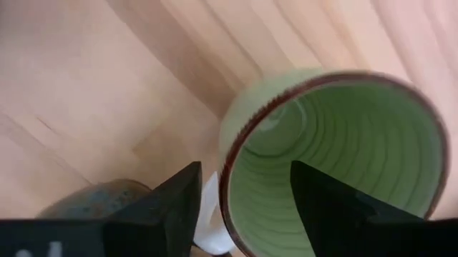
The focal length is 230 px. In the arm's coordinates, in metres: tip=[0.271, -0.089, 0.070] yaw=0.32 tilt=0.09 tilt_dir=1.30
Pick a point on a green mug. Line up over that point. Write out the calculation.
Green mug: pixel (336, 150)
Where the gripper would land: (236, 125)
Error right in the picture ≈ 0.050 m
Error up in the picture ≈ 0.002 m
Picture right, in the arm's axes = (cos(yaw), sin(yaw)) = (cos(0.32), sin(0.32)) = (0.949, 0.315)
Picture up, in the arm's axes = (-sin(yaw), cos(yaw)) = (-0.315, 0.949)
Move = error right × picture right + error up × picture up = 0.050 × (0.949, 0.315) + 0.002 × (-0.315, 0.949) = (0.047, 0.018) m
New position = tip + move = (0.271, -0.089) + (0.047, 0.018) = (0.318, -0.071) m
Distance to move = √(0.047² + 0.018²) = 0.050 m
Lined up to begin with (within 0.02 m)? 0.050 ≥ 0.02, so no
